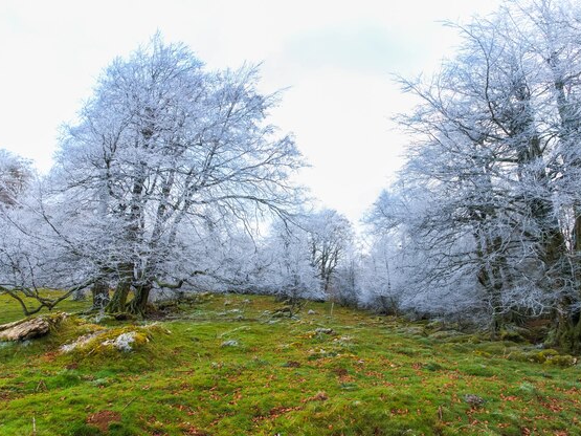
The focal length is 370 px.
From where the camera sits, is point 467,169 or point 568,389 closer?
point 568,389

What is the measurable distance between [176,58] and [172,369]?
38.9ft

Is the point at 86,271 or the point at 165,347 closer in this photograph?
the point at 165,347

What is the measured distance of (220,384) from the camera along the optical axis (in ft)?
22.6

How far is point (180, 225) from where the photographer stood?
497 inches

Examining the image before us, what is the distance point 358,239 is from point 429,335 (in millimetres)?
33771

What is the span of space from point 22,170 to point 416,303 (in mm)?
28804

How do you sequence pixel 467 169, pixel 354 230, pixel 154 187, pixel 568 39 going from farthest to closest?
pixel 354 230 → pixel 154 187 → pixel 467 169 → pixel 568 39

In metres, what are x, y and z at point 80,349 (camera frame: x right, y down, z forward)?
(-4.40, 2.75, 7.87)

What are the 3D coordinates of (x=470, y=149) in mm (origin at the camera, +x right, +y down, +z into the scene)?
(5685, -2163, 11528)

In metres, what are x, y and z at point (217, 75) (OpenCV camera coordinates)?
(-2.97, -5.77, 15.16)

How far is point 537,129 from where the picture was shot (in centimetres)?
1050

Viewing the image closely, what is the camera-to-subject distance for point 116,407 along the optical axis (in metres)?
5.39

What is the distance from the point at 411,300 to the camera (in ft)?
55.4

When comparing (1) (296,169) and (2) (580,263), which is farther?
(1) (296,169)

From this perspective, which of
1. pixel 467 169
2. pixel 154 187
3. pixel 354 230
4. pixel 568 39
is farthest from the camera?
pixel 354 230

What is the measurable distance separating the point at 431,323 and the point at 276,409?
22.5 metres

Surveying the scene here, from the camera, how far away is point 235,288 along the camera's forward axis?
605 inches

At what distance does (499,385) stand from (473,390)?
3.62 ft

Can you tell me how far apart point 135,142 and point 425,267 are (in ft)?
35.6

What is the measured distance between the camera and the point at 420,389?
7.09 m

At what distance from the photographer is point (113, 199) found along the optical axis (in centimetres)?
1221

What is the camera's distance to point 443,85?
469 inches
